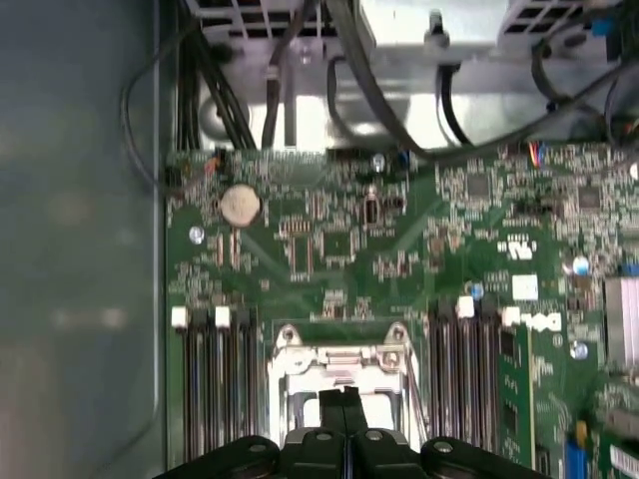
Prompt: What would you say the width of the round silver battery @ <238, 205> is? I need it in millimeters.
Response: 21mm

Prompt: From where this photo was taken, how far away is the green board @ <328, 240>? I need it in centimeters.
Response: 20.4cm

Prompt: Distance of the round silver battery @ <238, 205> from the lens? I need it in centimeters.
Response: 20.0cm

